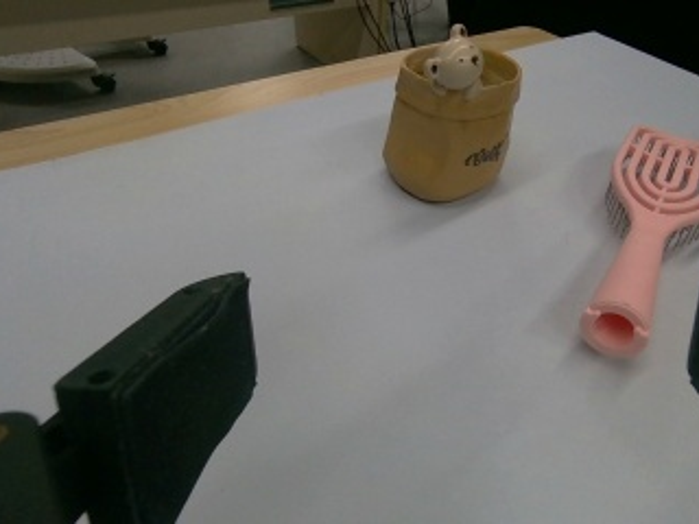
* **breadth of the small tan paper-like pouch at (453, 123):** 7.4 cm
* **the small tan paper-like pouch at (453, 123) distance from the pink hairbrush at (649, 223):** 13.0 cm
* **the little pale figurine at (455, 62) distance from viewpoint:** 24.6 cm
